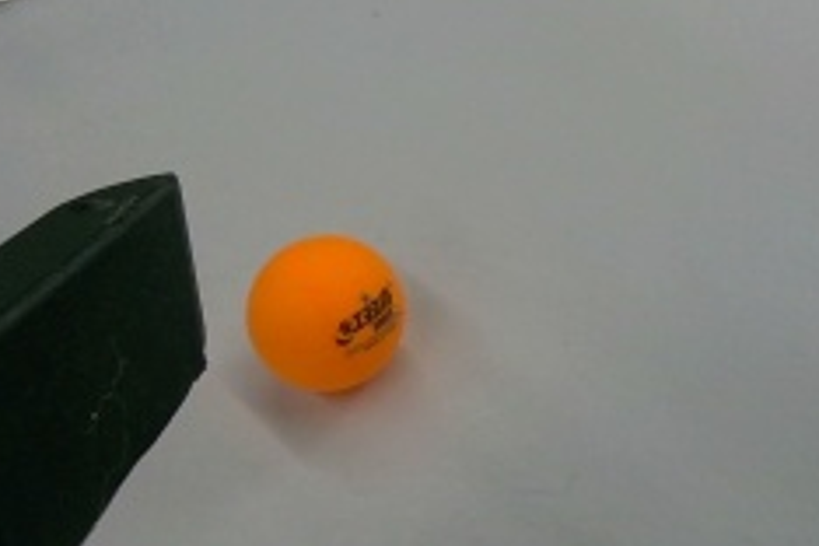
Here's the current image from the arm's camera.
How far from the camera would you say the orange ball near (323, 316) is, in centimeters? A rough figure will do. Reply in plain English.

From the viewpoint of this photo, the orange ball near (323, 316) is 18 centimeters away.

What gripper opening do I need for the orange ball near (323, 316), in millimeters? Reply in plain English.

The width of the orange ball near (323, 316) is 40 millimeters.

